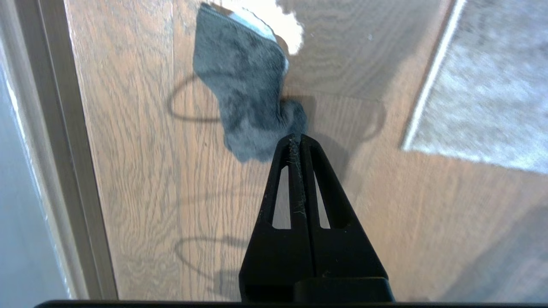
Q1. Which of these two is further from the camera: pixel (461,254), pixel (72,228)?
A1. Pixel (461,254), by depth.

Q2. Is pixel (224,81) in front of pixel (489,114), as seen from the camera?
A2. yes

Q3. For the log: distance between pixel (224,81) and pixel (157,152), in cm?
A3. Best guess: 16.3 cm.

